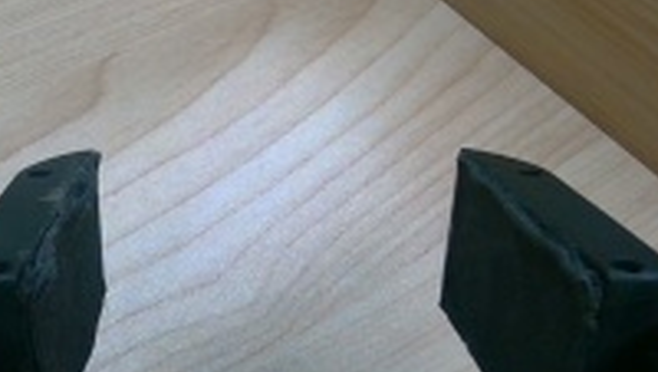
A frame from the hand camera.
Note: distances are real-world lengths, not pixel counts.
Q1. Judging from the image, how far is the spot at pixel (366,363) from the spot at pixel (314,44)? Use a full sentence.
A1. The spot at pixel (366,363) and the spot at pixel (314,44) are 8.6cm apart.

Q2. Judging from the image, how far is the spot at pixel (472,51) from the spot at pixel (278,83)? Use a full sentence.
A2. The spot at pixel (472,51) and the spot at pixel (278,83) are 5.2cm apart.

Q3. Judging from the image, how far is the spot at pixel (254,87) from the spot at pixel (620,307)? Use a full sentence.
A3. The spot at pixel (254,87) and the spot at pixel (620,307) are 11.3cm apart.

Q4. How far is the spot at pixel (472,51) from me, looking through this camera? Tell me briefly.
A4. The depth at the spot at pixel (472,51) is 19.1cm.

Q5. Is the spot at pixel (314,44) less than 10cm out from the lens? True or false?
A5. False

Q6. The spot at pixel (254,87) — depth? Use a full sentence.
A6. The spot at pixel (254,87) appears at a camera distance of 17.3cm.

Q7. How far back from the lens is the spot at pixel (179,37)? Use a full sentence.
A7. The spot at pixel (179,37) lies at roughly 18.0cm from the camera.

